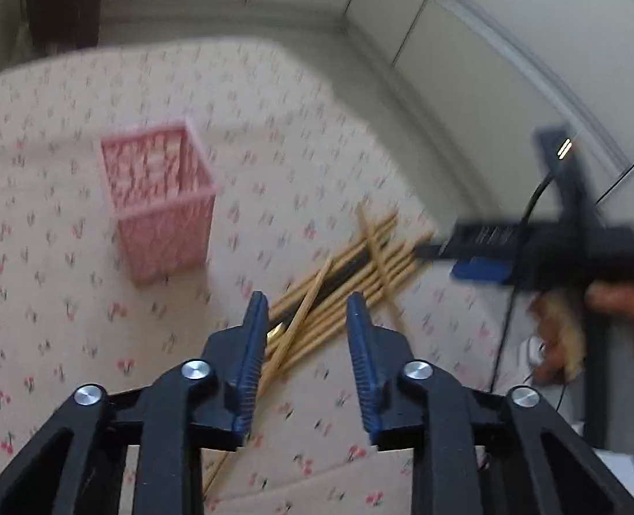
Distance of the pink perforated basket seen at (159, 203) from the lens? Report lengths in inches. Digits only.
7.6
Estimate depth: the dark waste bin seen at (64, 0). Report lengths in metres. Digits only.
0.525
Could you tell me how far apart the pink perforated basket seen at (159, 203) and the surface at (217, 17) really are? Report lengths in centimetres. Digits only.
117.0
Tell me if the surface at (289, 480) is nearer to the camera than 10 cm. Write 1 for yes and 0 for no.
0
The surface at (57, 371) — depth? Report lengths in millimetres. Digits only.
210
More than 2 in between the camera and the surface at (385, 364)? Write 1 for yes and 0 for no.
1
